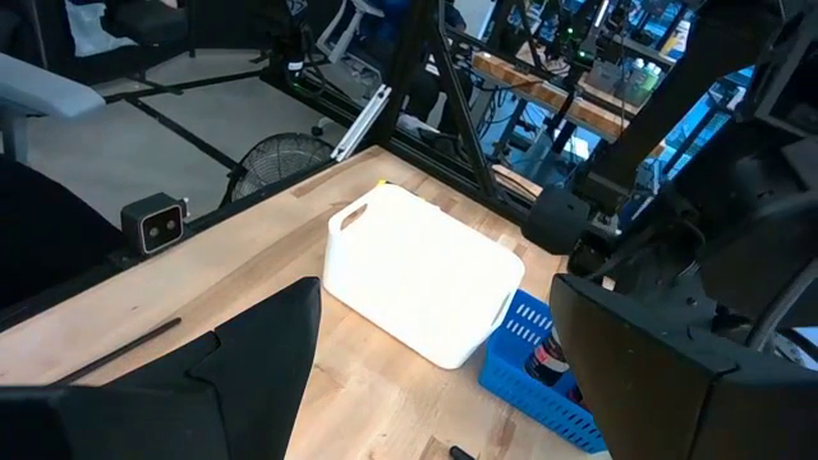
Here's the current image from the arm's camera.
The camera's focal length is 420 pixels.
Toward the white tray at (416, 302): must the bottle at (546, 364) shift left or right in the frame? -> left
Is the gripper opening of 40cm wide enough to fit around the white tray at (416, 302)? -> Yes
